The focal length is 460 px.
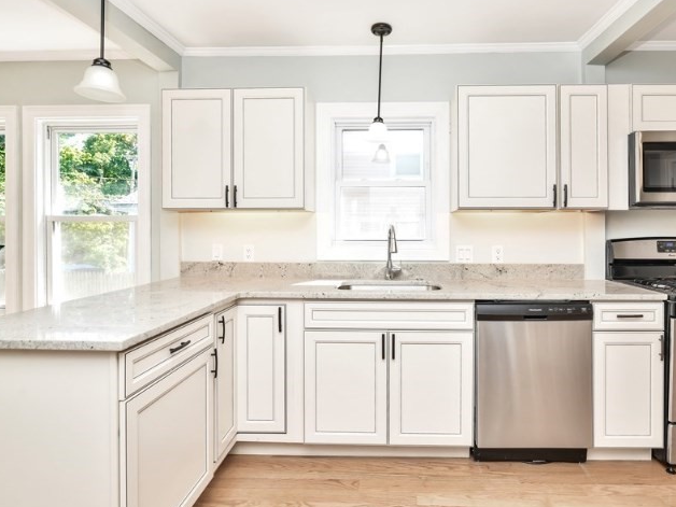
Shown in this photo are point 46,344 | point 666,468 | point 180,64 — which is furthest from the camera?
point 180,64

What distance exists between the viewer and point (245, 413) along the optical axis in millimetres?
2517

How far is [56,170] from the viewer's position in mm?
3329

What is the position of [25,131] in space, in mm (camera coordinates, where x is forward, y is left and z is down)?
(3258, 2069, -813)

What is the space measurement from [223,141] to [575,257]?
7.66 ft

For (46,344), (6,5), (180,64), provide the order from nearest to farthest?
(46,344)
(6,5)
(180,64)

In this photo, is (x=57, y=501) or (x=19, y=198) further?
(x=19, y=198)

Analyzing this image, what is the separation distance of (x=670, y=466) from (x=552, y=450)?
59 cm

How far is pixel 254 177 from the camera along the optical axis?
110 inches

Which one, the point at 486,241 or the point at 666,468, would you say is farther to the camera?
the point at 486,241

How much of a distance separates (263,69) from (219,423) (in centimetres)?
221

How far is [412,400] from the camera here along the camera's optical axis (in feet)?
7.89

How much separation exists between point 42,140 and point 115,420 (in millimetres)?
2538

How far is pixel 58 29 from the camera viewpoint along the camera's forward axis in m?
2.94

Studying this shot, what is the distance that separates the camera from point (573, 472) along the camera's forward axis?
2288 millimetres

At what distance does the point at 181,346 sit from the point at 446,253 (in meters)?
1.76

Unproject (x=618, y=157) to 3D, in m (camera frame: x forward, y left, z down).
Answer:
(2.55, -1.63, -0.56)

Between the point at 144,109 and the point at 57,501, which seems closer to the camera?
the point at 57,501

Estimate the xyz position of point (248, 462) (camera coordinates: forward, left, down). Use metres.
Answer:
(2.53, 0.47, 1.11)

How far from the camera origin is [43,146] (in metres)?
3.29

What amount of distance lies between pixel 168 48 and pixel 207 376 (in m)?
2.11

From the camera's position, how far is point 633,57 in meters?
2.83

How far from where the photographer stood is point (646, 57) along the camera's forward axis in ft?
9.26
